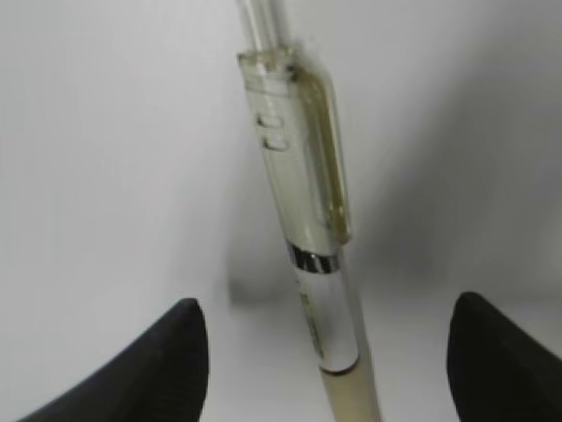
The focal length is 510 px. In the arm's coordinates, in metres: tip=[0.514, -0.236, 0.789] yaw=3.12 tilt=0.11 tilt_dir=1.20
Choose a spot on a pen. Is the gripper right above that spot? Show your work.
Pen: at (289, 96)
Going straight down, the gripper lands at: (330, 317)
Error right in the image ~ -0.008 m
Error up in the image ~ 0.055 m
Image right, in the arm's axes = (cos(yaw), sin(yaw)) = (cos(3.12), sin(3.12)) = (-1.000, 0.022)
Image up, in the arm's axes = (-sin(yaw), cos(yaw)) = (-0.022, -1.000)
Move = error right * image right + error up * image up = -0.008 * (-1.000, 0.022) + 0.055 * (-0.022, -1.000) = (0.007, -0.055) m
Target = tip + move = (0.514, -0.236) + (0.007, -0.055) = (0.521, -0.291) m
Length of the move = sqrt(0.007**2 + (-0.055)**2) = 0.055 m
Lined up (within 0.02 m)? 0.055 >= 0.02, so no
